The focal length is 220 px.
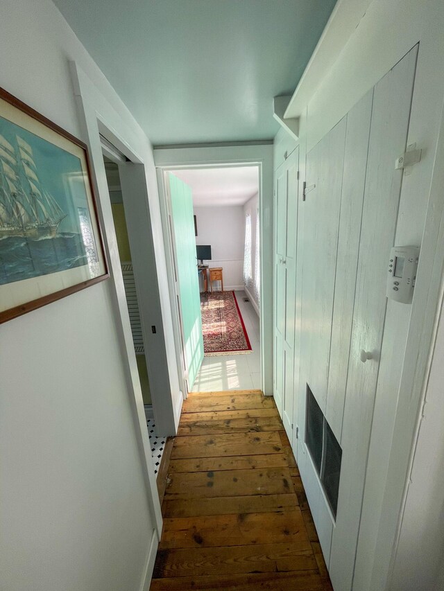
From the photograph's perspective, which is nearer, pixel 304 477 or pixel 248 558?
pixel 248 558

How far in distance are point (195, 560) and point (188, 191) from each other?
9.94 feet

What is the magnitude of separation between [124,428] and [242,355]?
2.29 m

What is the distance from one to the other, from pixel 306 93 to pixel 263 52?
0.29 m

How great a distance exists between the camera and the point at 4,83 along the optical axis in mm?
481

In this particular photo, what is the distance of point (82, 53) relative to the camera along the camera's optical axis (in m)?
0.80

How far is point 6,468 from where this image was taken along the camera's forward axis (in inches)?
17.3

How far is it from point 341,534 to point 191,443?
3.87 feet

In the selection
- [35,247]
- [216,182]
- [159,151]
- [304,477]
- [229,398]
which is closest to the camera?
[35,247]

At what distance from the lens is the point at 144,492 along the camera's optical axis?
111 centimetres

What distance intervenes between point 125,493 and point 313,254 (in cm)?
137

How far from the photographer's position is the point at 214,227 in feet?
20.7

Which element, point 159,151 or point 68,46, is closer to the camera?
point 68,46

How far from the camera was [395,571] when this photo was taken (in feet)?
2.01

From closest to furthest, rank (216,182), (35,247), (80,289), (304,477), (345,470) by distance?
(35,247) → (80,289) → (345,470) → (304,477) → (216,182)

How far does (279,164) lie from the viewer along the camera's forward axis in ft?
5.37

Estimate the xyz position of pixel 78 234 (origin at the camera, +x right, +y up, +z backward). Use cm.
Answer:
(-45, 19, -68)

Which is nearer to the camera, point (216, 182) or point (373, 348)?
point (373, 348)

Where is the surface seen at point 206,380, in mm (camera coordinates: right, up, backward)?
(-189, -1024, -2633)

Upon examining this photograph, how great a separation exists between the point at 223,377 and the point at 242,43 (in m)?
2.69

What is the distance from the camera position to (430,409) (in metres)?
0.50

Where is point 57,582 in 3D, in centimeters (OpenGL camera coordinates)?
(-41, -71, -54)

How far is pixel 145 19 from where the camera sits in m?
0.72
